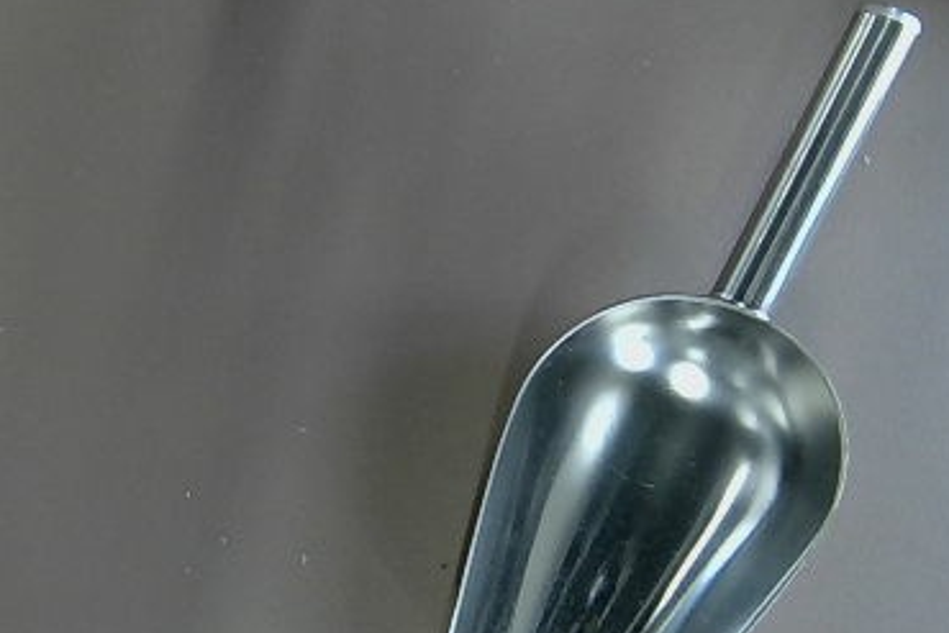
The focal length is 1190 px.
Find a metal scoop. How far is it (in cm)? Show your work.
Position in the image: (665, 477)
Opposite edges: (614, 307), (843, 444)
Apparent size = sqrt((843 - 614)^2 + (444 - 307)^2) = 267 px
True size ≈ 7.6 cm
Distance from the camera = focal length * true size / apparent size = 1190 * 7.6 / 267 = 33.9 cm
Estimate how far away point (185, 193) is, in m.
0.393
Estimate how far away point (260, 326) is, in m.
0.391
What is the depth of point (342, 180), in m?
0.392
